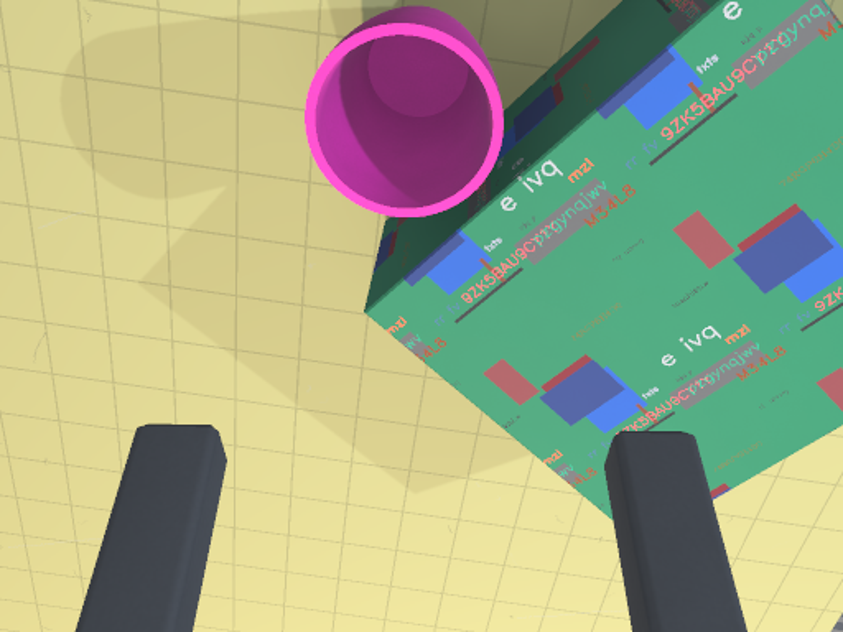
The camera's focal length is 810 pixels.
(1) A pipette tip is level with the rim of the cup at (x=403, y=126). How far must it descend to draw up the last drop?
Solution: 6.7 centimetres
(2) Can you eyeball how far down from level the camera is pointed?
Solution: 58°
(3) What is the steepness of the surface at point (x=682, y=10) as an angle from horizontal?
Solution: 90°
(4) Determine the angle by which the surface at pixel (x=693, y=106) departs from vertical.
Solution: 90°
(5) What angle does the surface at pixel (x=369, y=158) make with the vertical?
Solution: 6°
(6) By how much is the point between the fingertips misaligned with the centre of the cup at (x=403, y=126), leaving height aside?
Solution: 1.5 centimetres
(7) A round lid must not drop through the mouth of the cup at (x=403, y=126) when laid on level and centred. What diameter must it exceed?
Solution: 5.4 centimetres
